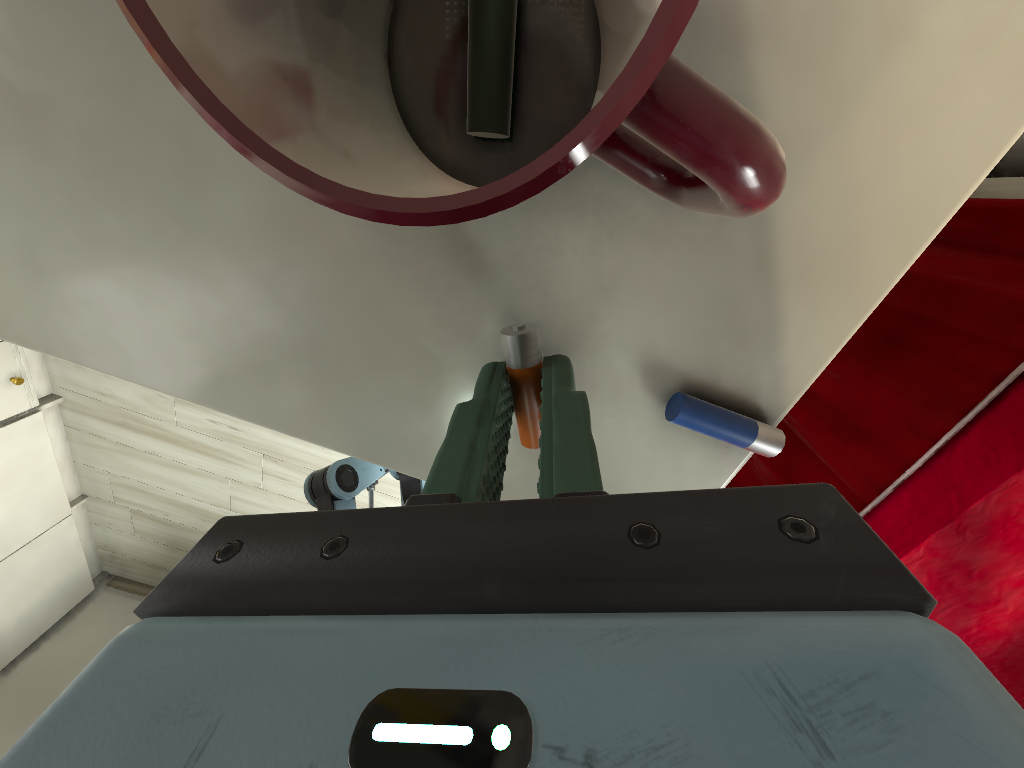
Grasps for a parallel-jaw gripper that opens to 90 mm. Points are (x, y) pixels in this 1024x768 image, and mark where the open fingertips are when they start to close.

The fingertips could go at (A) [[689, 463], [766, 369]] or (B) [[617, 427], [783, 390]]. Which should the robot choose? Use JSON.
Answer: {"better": "A", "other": "slips"}

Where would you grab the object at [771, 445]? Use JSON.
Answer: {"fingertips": [[700, 448], [743, 385]]}

